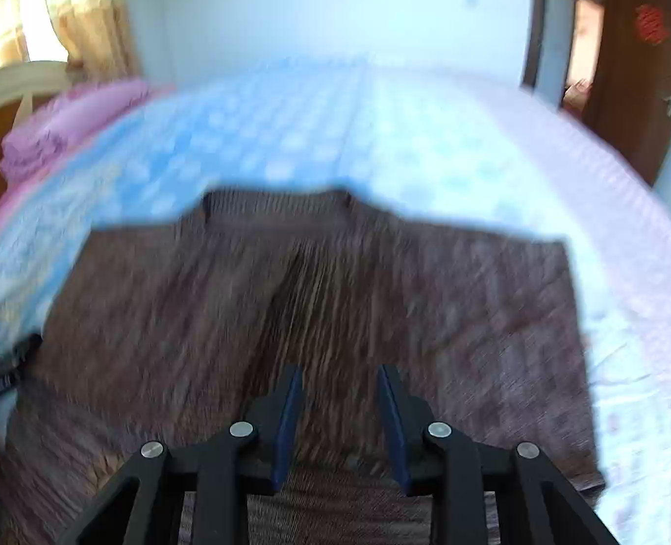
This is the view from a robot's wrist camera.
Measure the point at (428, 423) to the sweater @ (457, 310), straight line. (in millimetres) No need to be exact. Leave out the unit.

104

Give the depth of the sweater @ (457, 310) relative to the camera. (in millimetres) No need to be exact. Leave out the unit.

165

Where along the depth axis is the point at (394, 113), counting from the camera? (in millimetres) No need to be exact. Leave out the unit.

416

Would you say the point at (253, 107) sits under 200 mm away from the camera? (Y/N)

N

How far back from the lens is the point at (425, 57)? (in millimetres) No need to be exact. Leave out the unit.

1506

